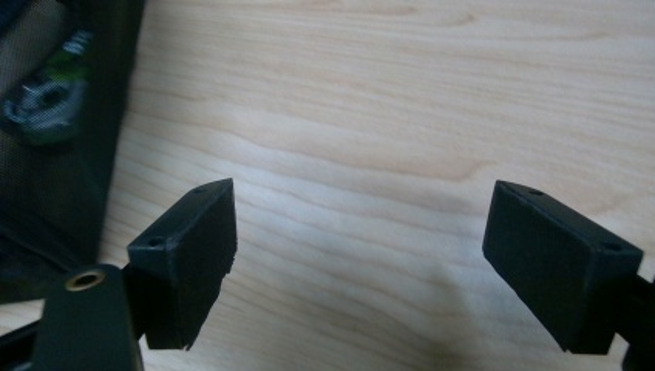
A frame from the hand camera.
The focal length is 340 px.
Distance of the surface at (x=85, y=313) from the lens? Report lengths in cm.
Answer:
5.3 cm.
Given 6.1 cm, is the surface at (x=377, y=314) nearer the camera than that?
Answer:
nope
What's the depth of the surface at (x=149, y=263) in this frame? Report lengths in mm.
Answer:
Looks like 64 mm.
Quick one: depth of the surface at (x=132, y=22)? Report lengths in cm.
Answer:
About 19.1 cm.
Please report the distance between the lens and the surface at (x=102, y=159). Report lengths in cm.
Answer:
It's about 14.6 cm away.
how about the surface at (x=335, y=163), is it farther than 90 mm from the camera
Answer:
yep
